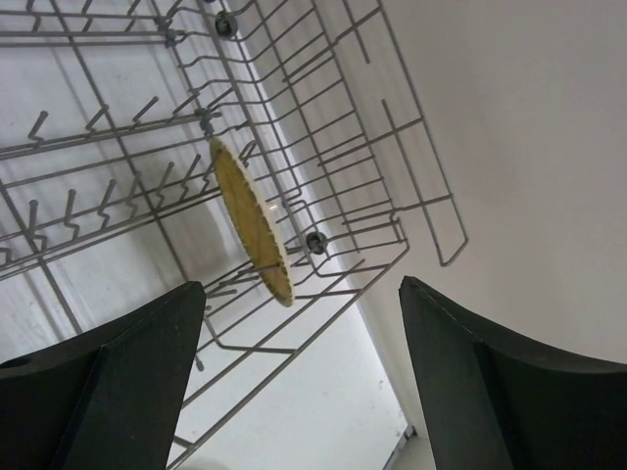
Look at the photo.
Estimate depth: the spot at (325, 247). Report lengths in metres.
Approximately 0.58 m.
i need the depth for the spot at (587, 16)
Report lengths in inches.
Looks like 14 in.
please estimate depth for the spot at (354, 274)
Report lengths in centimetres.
About 64 cm from the camera.
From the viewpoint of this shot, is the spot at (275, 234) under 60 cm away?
Yes.
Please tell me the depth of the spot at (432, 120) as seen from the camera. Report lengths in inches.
Maybe 19 in.
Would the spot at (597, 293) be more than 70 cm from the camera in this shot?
No.
